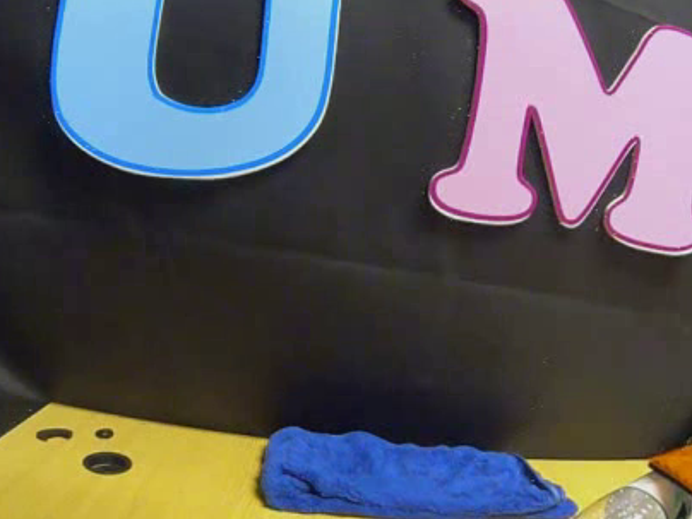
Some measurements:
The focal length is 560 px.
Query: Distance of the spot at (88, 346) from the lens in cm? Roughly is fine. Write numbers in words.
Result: Fifty-eight centimetres
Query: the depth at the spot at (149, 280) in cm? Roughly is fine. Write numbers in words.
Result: Fifty-five centimetres
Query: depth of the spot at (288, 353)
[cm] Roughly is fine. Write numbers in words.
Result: Fifty-nine centimetres
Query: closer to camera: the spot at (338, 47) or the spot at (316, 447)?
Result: The spot at (338, 47)
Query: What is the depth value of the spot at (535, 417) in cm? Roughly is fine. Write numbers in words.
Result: Sixty-two centimetres
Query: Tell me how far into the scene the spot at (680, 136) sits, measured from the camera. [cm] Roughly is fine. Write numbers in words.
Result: Fifty-four centimetres
